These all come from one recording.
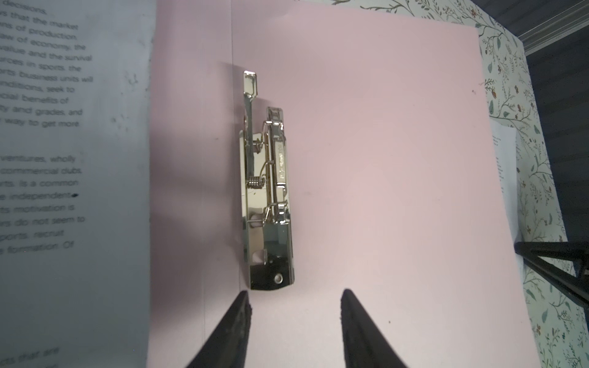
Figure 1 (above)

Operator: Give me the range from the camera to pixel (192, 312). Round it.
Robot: 12cm.
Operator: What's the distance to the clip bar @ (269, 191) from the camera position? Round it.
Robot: 13cm.
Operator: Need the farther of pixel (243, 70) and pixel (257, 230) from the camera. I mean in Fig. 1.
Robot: Pixel (243, 70).
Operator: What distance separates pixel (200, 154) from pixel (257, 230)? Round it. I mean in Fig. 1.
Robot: 6cm.
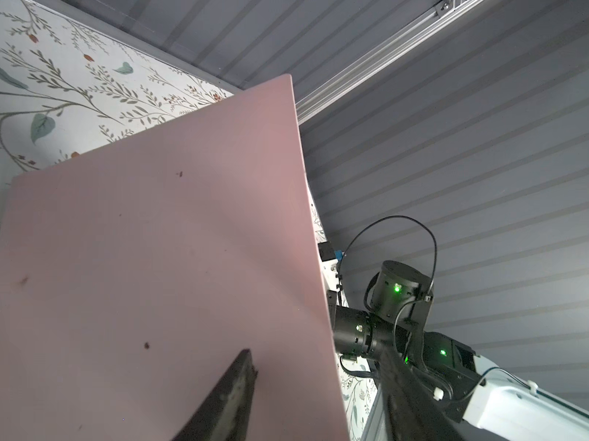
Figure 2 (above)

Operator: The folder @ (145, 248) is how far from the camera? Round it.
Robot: 13cm.
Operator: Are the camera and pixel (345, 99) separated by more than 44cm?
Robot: Yep.
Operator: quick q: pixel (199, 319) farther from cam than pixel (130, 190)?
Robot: Nope.
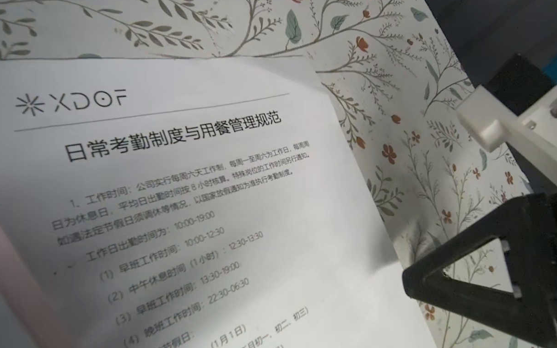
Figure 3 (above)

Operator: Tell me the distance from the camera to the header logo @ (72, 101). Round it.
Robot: 17cm.
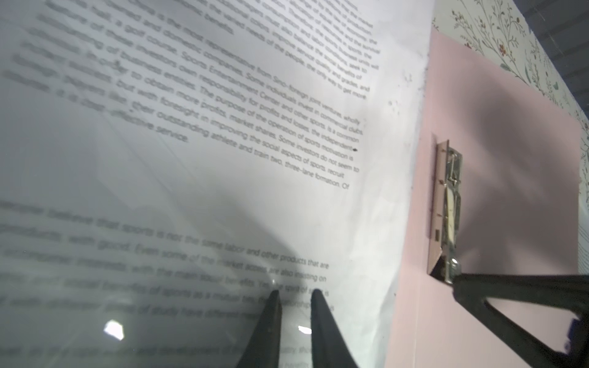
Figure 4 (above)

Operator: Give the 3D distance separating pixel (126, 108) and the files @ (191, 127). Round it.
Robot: 2cm.
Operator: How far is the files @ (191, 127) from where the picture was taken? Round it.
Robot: 9cm.
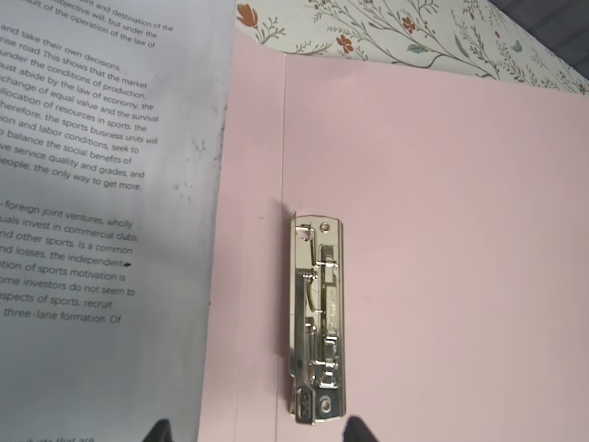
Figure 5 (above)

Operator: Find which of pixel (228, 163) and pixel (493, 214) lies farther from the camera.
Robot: Pixel (493, 214).
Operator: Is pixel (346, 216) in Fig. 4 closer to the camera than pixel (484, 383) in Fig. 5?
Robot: Yep.
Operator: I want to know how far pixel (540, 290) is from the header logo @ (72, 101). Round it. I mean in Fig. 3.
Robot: 24cm.
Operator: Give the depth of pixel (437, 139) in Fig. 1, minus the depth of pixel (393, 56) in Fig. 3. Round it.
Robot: -13cm.
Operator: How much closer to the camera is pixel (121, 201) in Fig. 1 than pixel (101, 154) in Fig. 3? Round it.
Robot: 6cm.
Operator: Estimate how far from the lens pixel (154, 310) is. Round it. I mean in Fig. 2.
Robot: 12cm.
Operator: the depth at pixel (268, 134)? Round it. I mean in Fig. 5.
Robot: 20cm.
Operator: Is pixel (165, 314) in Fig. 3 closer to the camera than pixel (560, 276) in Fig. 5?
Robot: Yep.
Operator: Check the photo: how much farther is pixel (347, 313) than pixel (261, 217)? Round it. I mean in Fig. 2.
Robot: 21cm.
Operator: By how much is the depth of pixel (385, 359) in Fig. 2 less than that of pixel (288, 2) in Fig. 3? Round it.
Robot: 18cm.
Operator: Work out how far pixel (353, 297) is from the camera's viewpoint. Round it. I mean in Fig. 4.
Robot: 11cm.
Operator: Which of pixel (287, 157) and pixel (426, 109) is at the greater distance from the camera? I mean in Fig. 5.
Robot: Pixel (426, 109).
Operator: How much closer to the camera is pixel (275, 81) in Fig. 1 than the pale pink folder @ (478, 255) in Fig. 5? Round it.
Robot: 7cm.
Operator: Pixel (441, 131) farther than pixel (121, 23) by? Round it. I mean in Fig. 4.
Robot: 8cm.
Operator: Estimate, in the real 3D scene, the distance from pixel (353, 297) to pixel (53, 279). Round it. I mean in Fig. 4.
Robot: 12cm.
